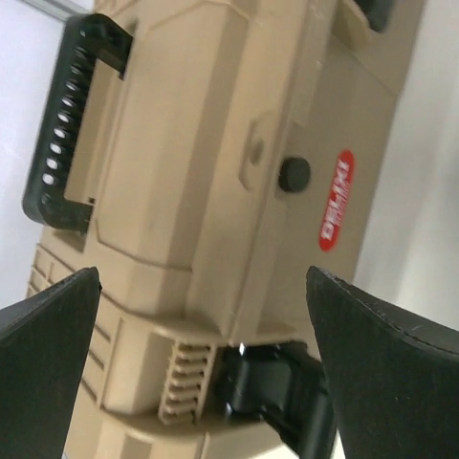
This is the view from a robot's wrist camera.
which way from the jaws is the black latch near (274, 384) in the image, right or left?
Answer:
right
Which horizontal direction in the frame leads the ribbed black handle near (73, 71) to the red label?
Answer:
right
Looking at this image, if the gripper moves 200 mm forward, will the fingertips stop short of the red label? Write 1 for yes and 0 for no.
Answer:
0
